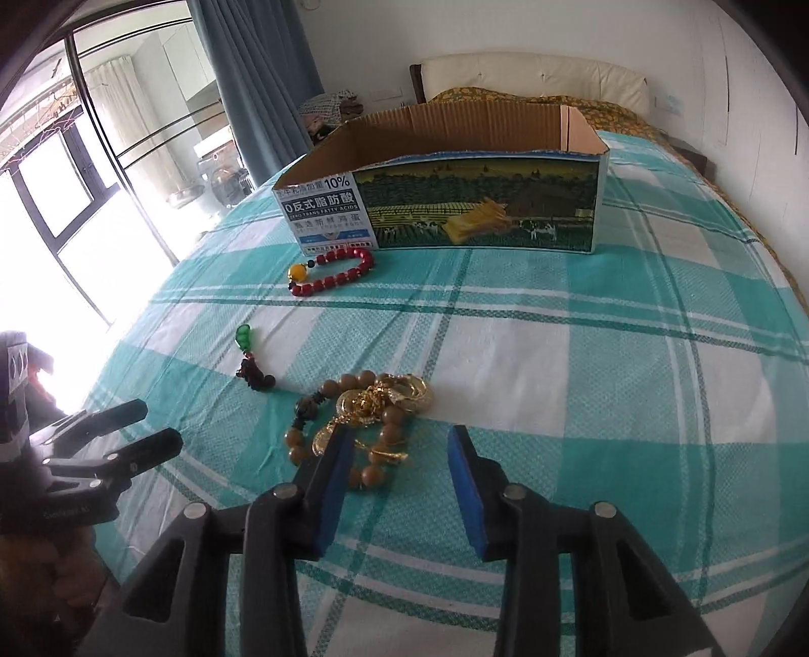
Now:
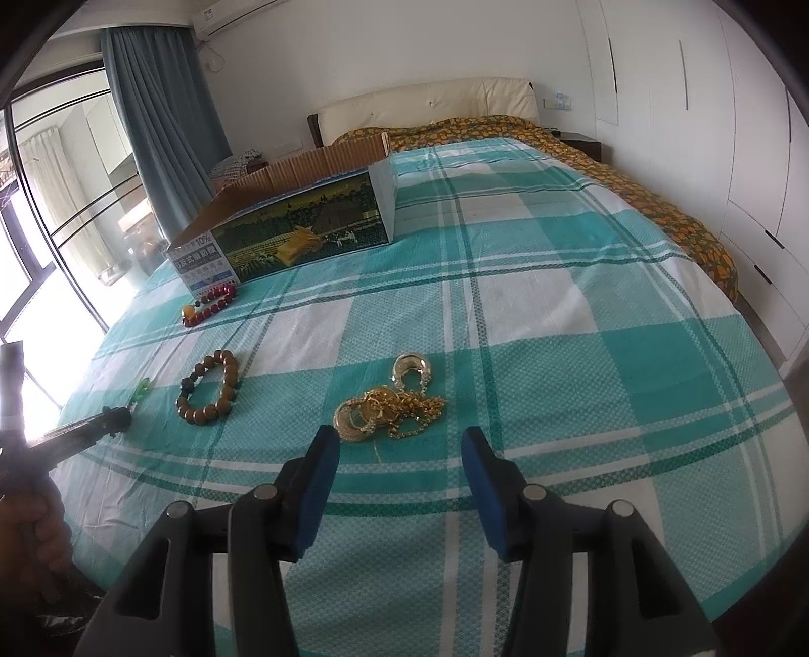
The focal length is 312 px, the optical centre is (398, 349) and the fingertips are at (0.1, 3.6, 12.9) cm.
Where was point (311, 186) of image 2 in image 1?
[525, 153]
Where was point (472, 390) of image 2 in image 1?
[699, 499]
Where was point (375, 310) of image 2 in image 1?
[601, 357]
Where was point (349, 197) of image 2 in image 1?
[568, 185]
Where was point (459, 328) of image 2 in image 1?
[690, 413]
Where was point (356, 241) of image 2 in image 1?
[554, 239]
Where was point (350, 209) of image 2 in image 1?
[563, 199]
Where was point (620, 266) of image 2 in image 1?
[789, 364]
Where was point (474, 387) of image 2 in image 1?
[700, 496]
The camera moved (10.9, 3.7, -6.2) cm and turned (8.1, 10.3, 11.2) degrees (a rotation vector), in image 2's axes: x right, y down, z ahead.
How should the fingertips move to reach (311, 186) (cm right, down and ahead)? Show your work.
Same point in image 1: (525, 153)
Lens distortion: too large to triangulate
Estimated depth ≈ 25.3 cm
Right of the camera ≈ -8.1 cm
Down from the camera ≈ -15.2 cm
From the fingertips = (right, down, depth) - fingertips = (-8.1, -15.2, 25.3) - (0.1, 3.6, 12.9) = (-8.2, -18.8, 12.4) cm
Between the fingers? no
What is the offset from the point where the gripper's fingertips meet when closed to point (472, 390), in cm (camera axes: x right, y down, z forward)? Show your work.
Same point in image 1: (699, 499)
Lens distortion: too large to triangulate
Estimated depth ≈ 16.6 cm
Right of the camera = (x - centre x) * depth / focal length = (472 - 398) * 16.6 / 312 = 3.9 cm
Down from the camera = (y - centre y) * depth / focal length = (390 - 349) * 16.6 / 312 = 2.2 cm
From the fingertips = (right, down, depth) - fingertips = (3.9, 2.2, 16.6) - (0.1, 3.6, 12.9) = (3.8, -1.4, 3.7) cm
Between the fingers? no
